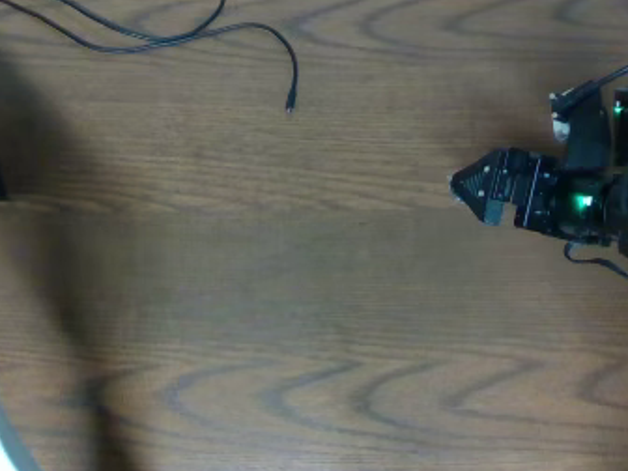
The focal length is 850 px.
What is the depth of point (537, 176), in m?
0.721
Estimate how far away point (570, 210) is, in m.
0.717
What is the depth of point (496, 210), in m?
0.740
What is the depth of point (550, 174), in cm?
73.0
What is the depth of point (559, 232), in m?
0.749
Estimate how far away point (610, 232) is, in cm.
69.2
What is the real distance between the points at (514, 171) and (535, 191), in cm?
2.6
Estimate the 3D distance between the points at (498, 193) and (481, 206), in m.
0.022
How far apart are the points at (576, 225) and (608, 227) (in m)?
0.033
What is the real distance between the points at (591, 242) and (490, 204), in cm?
11.2
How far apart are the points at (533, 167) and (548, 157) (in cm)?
1.5
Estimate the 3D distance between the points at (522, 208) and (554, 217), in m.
0.031
